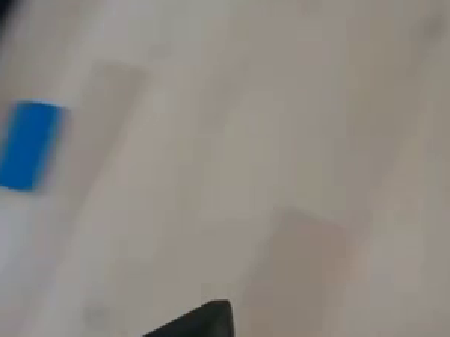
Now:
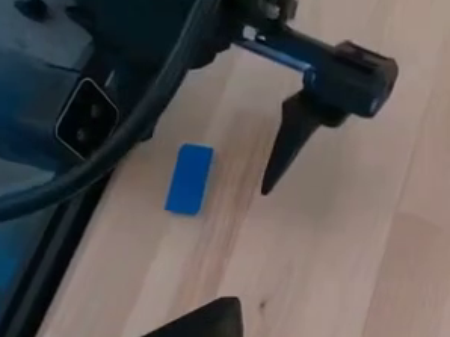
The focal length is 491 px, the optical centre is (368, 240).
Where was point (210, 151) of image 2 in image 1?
[57, 110]
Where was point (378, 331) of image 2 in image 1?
out of view
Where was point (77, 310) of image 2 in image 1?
out of view
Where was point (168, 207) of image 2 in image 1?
out of view
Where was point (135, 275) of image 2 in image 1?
out of view
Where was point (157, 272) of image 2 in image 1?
out of view
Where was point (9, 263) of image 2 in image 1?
out of view
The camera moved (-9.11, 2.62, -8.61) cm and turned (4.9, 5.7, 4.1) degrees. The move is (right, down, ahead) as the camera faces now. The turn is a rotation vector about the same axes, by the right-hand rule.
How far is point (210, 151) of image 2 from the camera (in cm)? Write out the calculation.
In image 1: (57, 110)
Lens distortion: small
With the camera's turn undone = (57, 110) rotated by (-4.9, -5.7, -4.1) degrees = (-18, 172)
Parallax in x = -18 − 210 = -228 px
Pixels from centre = -18 − 368 = -386 px
Depth = (focal length × move right − pixels from centre × move ahead) / parallax = (491 × (-9.11) − (-386) × (-8.61)) / (-228) = (-4473.01 − 3323.46) / (-228) = -7796.47 / (-228) = 34.2 cm
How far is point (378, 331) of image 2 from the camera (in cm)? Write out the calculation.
In image 1: out of view, so can't triangulate
Estimated depth ≈ 30.9 cm
